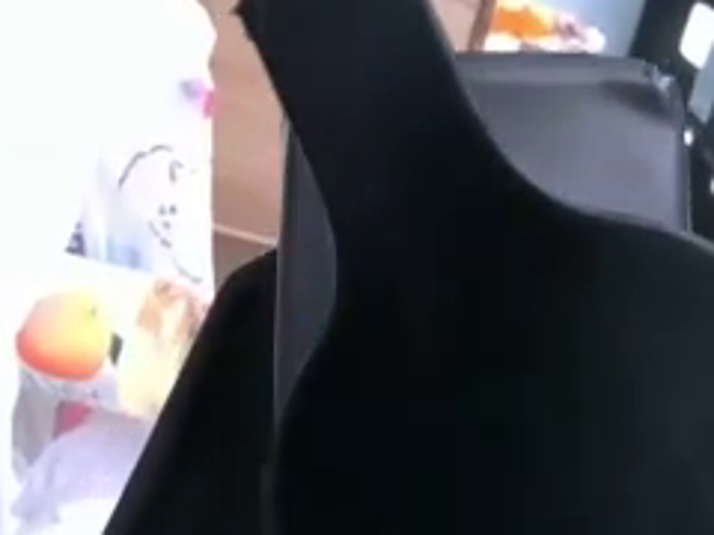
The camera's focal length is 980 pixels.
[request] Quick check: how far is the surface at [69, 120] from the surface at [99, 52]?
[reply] 1.1 in
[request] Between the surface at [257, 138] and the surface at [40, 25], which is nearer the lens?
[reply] the surface at [40, 25]
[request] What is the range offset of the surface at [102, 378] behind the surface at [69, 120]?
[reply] 2.7 in
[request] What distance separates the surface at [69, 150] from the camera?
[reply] 14.3 in
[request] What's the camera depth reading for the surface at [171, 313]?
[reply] 17.5 in
